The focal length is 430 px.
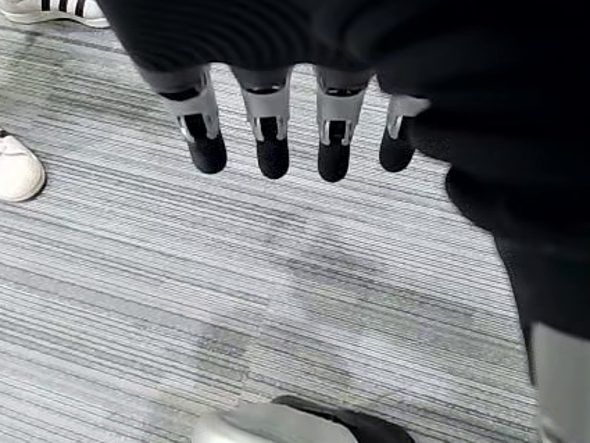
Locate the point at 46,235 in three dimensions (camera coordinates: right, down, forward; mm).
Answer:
(-350, 20, 640)

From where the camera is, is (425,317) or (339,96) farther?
(425,317)

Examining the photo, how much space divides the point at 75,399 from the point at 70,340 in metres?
0.07

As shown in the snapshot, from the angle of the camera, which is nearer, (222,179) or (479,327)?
(479,327)

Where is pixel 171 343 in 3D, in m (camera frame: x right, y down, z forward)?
(-0.159, 0.158, 0.568)

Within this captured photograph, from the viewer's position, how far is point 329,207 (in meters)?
0.62

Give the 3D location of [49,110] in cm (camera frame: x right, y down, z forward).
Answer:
(-38.6, -17.5, 71.8)

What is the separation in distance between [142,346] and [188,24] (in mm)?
558

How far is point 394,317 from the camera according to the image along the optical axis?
0.55 m

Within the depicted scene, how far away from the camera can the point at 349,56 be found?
7.2 cm

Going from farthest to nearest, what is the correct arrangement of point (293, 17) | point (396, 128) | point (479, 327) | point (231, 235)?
point (231, 235)
point (479, 327)
point (396, 128)
point (293, 17)

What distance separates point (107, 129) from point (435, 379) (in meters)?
0.60

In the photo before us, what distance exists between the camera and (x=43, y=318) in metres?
0.60

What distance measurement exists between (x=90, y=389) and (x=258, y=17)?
596 mm

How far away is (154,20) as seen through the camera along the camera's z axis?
78 mm

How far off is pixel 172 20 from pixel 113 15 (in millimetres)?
11

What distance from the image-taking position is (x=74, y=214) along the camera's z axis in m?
0.65

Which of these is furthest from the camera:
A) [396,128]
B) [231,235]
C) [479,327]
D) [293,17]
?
[231,235]

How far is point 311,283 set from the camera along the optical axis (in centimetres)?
57.8

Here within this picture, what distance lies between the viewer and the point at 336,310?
56.2cm

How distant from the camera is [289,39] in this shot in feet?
0.26

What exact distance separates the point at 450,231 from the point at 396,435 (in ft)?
0.89
